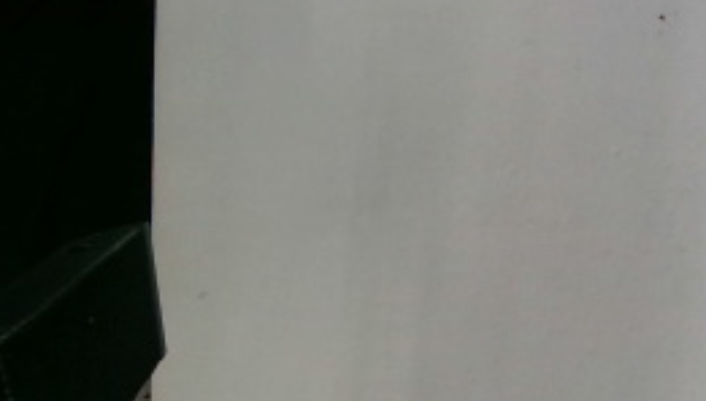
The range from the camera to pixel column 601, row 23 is 21 centimeters.
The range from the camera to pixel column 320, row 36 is 22 centimeters.
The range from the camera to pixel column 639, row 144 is 21 centimeters.
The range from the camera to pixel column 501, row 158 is 22 centimeters.
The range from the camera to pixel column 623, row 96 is 21 centimeters.
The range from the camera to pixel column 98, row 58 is 31 centimeters.
